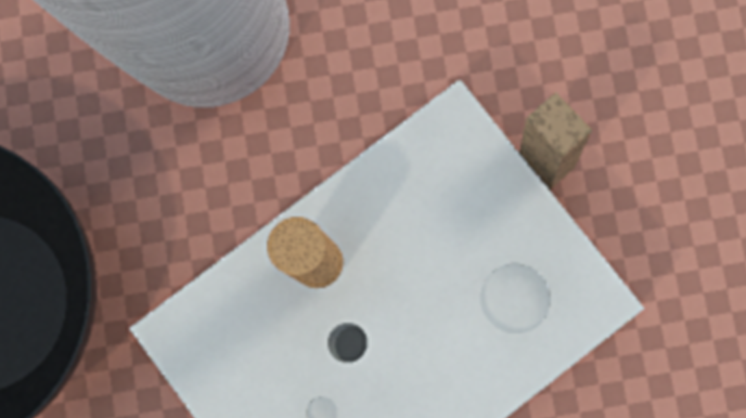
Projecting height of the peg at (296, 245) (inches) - 2.0 inches
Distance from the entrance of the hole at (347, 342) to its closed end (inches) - 1.0 inches
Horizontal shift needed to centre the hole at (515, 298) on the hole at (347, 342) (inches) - 2.9 inches
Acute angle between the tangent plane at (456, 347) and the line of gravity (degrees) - 90 deg
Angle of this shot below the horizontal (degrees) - 78 deg
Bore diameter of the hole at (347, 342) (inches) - 0.7 inches
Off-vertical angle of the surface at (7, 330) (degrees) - 90 deg
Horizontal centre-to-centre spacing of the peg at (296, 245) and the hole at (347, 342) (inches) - 1.4 inches
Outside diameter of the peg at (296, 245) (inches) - 0.9 inches
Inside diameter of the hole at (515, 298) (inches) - 1.2 inches
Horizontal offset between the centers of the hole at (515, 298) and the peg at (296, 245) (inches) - 3.4 inches
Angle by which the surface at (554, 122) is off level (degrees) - 1 deg
